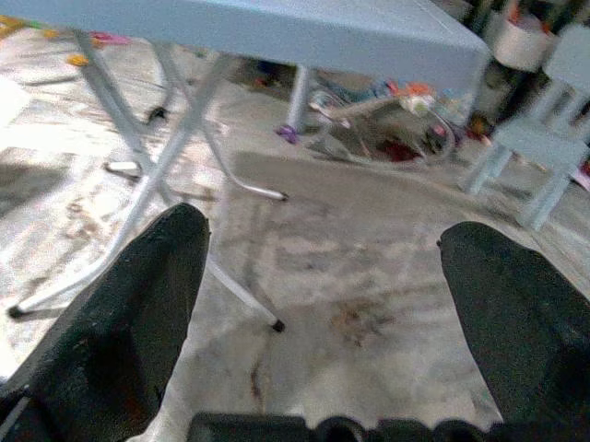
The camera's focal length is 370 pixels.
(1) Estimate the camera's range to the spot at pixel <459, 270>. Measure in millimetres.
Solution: Roughly 95 mm
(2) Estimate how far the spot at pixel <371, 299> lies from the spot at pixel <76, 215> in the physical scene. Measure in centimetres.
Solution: Roughly 88.8 cm
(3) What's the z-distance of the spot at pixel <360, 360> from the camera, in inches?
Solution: Roughly 36.1 in
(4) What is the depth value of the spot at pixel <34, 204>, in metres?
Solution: Roughly 1.087 m
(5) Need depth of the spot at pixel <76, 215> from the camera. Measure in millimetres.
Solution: Roughly 1086 mm
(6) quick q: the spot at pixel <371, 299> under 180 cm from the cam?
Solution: Yes
